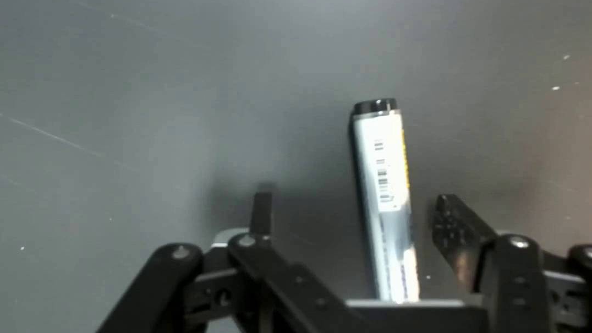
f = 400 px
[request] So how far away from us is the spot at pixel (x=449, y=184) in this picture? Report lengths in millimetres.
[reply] about 175 millimetres
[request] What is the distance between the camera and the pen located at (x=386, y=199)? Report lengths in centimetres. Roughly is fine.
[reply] about 16 centimetres
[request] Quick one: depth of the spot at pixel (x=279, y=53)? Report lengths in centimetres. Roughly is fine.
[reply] about 17 centimetres
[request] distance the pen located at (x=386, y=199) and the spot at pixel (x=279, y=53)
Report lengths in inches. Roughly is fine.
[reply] about 3 inches
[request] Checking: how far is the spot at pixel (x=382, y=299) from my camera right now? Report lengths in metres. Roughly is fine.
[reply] about 0.17 metres
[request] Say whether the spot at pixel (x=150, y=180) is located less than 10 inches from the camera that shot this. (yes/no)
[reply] yes
